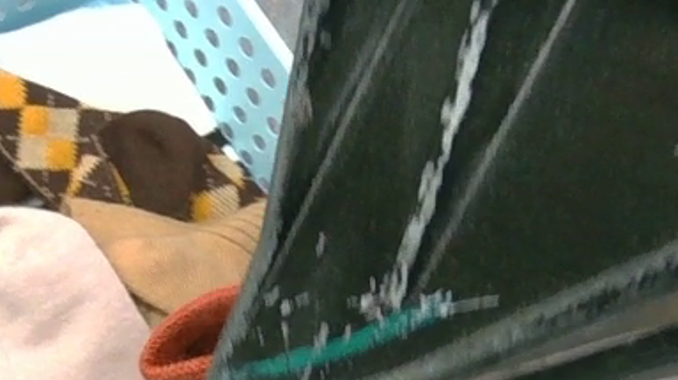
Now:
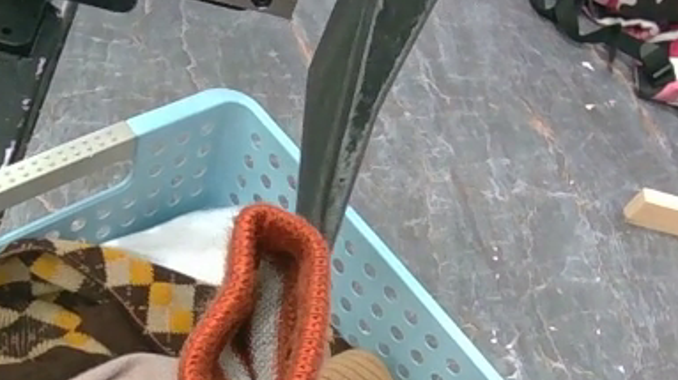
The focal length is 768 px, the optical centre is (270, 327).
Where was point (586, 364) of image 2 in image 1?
hidden
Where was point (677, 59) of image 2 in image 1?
out of view
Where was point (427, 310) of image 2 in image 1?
hidden
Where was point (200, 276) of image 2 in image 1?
[87, 99]
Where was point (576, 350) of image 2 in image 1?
hidden
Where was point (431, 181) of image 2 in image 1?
out of view
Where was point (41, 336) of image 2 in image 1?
out of view
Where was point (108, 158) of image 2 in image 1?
out of view
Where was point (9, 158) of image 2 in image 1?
out of view
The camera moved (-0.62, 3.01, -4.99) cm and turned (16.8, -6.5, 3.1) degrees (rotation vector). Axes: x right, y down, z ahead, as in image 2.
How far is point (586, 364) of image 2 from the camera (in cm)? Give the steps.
Same point in image 1: hidden, so can't triangulate
Depth by eye ~ 45.9 cm
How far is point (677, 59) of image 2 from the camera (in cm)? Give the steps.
Same point in image 1: out of view, so can't triangulate
Depth by eye ~ 59.5 cm
